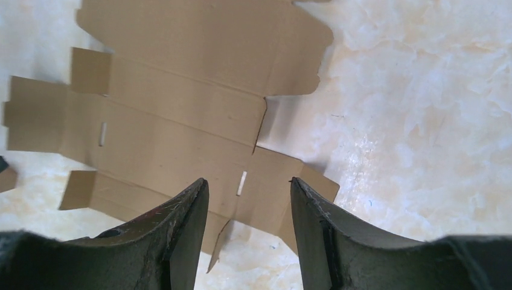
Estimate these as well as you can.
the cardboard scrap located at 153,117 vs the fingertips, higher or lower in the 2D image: Higher.
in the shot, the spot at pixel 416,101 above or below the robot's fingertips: Above.
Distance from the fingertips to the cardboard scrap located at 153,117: 7.3 inches.
